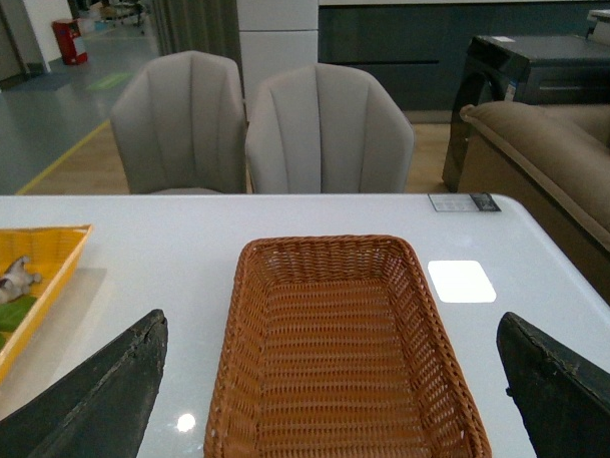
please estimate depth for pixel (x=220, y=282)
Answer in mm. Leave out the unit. 618
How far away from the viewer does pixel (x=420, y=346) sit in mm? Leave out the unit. 463
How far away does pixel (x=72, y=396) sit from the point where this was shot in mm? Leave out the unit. 67
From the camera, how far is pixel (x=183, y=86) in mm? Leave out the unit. 1343
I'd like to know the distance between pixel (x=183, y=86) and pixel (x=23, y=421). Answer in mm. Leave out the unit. 1428
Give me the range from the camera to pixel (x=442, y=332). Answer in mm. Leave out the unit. 444
